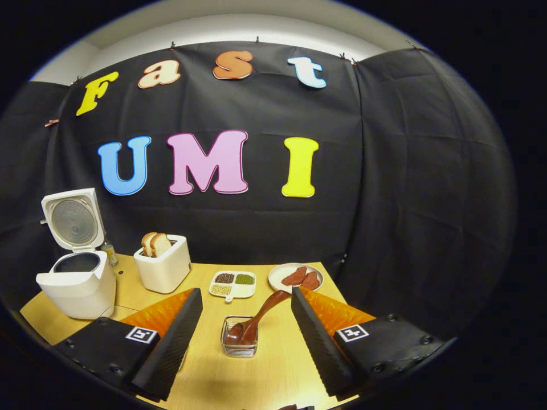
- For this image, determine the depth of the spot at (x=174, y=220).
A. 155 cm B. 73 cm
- B
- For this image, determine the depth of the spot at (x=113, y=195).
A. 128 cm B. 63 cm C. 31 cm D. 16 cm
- B
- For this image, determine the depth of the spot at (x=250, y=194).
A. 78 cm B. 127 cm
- A
